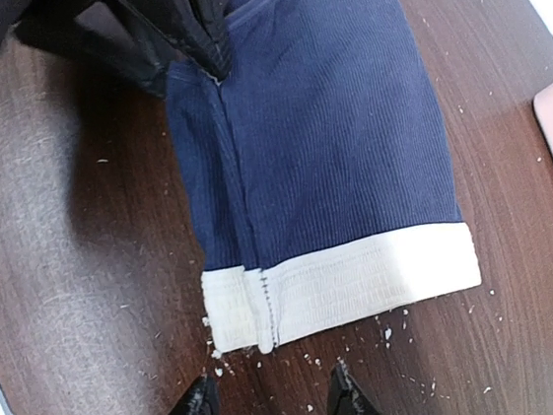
**Question:** Point column 286, row 84 further away than point column 311, row 361?
**Answer:** Yes

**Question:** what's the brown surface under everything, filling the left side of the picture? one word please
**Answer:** table

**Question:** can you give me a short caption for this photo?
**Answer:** navy ribbed fabric with a white band on a dark wood surface

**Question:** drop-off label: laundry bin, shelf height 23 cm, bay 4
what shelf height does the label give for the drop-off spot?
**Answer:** the label gives a shelf height of 23 cm.

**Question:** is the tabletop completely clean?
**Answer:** no, there are crumbs on it

**Question:** Between point column 311, row 361 and point column 247, row 48, how far is it?
**Answer:** Straight line: 16.1 cm.

**Question:** Identify the one closer to the camera: point column 217, row 297 or point column 247, row 48.
**Answer:** Point column 217, row 297 is closer.

**Question:** Can you tell how far the cream-white waistband at column 343, row 284 is from the camera?
**Answer:** Depth: 14.3 cm.

